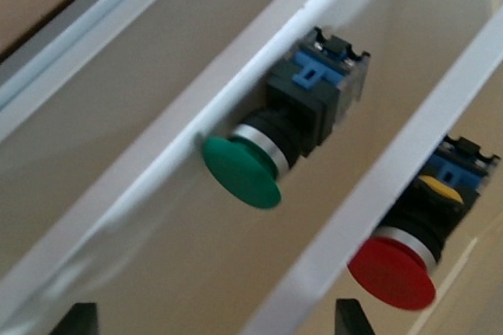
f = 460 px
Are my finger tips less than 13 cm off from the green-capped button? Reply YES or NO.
YES.
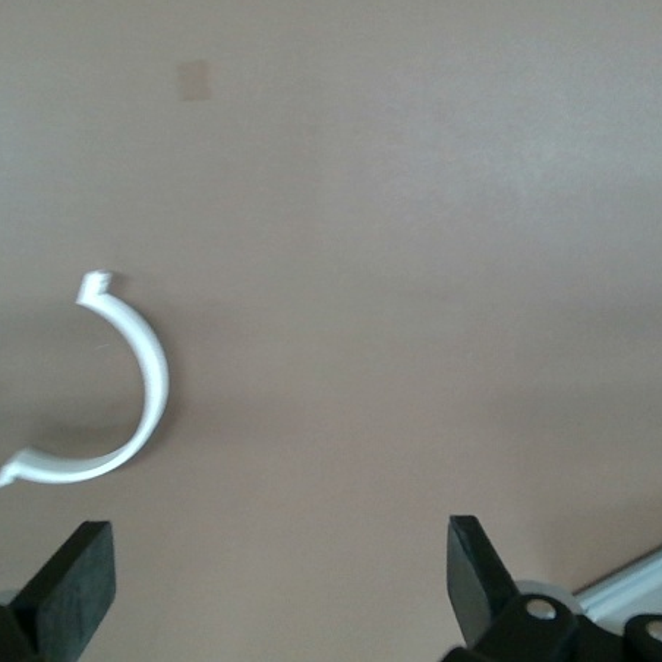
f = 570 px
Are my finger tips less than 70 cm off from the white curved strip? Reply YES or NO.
YES.
